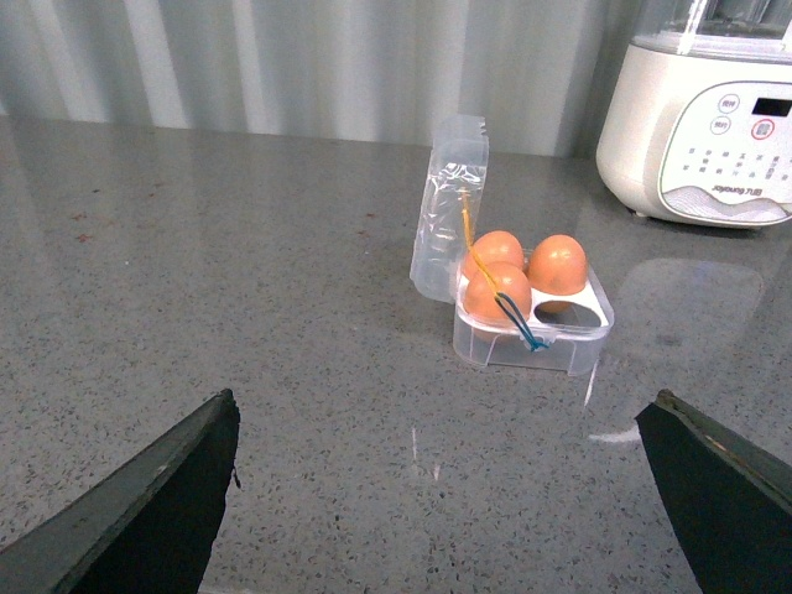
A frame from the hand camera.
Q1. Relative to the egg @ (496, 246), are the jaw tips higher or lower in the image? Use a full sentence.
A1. The jaw tips are lower in the image.

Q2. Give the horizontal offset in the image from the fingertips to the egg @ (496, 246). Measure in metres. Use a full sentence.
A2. The lateral move that lines the hand up with the egg @ (496, 246) is 0.061 metres to the right.

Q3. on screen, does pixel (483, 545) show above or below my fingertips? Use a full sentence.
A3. Pixel (483, 545) appears below the fingertips in the photo.

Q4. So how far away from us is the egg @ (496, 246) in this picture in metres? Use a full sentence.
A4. Relative to the camera, the egg @ (496, 246) sits at a depth of 0.337 metres.

